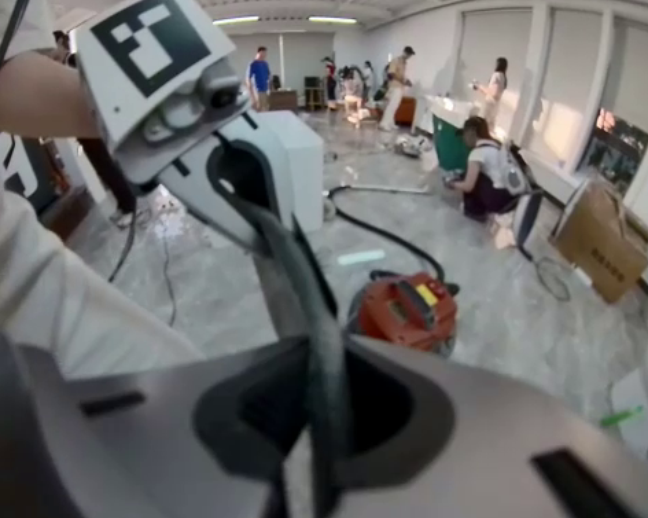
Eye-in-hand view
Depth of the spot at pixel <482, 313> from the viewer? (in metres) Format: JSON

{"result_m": 0.897}

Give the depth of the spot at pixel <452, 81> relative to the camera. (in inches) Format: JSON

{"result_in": 102.1}

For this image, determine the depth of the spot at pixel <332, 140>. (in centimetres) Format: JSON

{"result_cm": 285.3}

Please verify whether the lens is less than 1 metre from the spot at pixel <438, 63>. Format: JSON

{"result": false}

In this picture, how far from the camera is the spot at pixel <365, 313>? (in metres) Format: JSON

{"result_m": 0.487}

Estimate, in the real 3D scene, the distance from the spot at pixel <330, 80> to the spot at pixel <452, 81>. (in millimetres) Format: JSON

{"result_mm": 3233}

